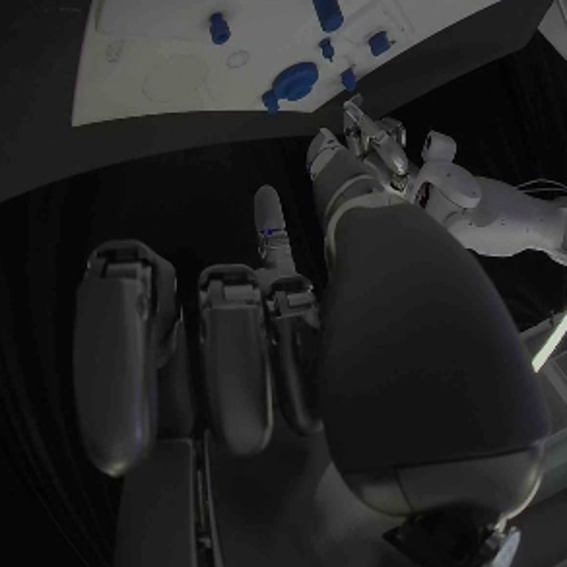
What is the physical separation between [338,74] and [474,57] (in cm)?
39.2

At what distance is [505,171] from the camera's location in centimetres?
83.9

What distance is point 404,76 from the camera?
1.405 feet

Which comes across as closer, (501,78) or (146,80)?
(146,80)

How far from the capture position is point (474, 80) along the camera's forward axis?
0.801 m

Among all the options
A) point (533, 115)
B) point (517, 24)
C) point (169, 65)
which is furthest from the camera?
point (533, 115)

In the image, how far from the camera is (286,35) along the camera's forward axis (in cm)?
21.0

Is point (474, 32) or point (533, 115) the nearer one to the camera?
point (474, 32)

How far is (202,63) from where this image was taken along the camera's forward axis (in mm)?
205

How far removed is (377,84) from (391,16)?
25.4cm

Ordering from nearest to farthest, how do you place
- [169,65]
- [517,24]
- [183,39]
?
[183,39]
[169,65]
[517,24]

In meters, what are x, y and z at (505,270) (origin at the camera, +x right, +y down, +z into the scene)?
(1.018, -0.017, 0.911)

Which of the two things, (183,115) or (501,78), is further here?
(501,78)

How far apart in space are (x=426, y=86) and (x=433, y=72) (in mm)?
102

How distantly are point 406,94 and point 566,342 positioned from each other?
9.809 ft

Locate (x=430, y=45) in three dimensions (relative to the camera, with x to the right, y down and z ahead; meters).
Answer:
(0.234, -0.319, 0.308)

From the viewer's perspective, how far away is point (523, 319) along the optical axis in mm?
939

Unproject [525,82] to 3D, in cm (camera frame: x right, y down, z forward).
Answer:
(115.8, -77.6, 73.0)

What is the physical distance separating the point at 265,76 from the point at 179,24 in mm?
160

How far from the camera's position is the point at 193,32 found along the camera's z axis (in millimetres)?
147

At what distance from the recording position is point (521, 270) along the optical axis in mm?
892

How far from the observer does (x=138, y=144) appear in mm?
298

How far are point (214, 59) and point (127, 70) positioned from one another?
82mm
